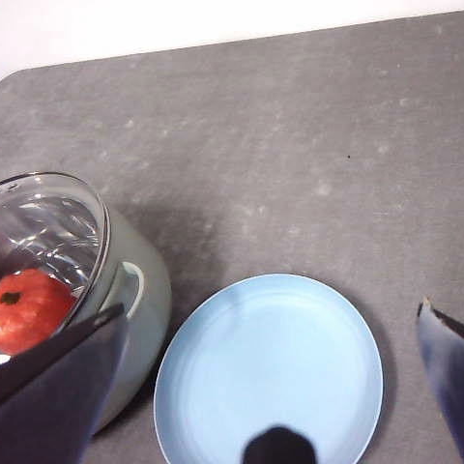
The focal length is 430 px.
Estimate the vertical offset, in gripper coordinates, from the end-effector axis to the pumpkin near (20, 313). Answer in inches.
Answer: 5.2 in down.
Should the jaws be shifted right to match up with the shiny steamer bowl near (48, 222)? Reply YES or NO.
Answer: NO.
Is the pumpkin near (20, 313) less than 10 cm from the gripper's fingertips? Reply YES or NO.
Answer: NO.
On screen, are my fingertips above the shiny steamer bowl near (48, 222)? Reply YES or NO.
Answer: NO.
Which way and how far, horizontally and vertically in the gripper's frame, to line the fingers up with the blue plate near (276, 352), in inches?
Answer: 0.2 in right, 7.1 in down.
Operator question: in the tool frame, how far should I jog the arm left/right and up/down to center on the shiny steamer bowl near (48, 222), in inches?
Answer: 9.0 in left, 3.3 in down.
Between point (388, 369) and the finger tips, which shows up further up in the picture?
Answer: The finger tips.
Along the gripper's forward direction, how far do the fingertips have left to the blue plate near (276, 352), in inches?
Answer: ~8.8 in.
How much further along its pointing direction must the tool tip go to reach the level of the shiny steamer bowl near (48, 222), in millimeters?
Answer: ~308 mm.
